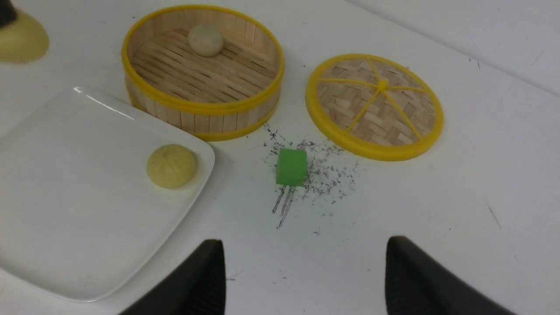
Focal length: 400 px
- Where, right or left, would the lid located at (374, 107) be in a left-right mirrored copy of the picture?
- Left.
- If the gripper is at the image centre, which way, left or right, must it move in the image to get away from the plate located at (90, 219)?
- Right.
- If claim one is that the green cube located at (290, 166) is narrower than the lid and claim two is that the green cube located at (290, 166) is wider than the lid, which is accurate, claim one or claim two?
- Claim one.
